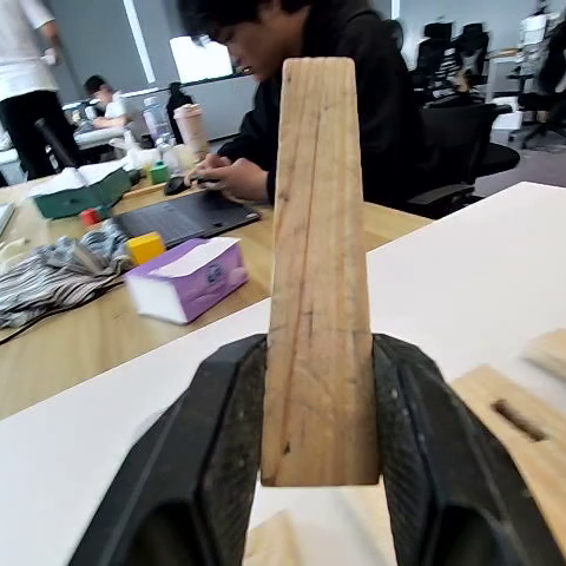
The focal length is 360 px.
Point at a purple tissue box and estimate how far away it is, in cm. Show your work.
Pixel: (184, 282)
Edges: (138, 308), (241, 253)
Span in the image = √((241 − 138)² + (308 − 253)²) = 117 px
Actual span ≈ 16.0 cm
Depth = focal length × actual span ÷ span in the image = 360 × 16.0 ÷ 117 = 49.2 cm
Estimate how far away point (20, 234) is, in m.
0.866
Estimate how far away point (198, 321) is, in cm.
46.7
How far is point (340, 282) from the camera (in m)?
0.100
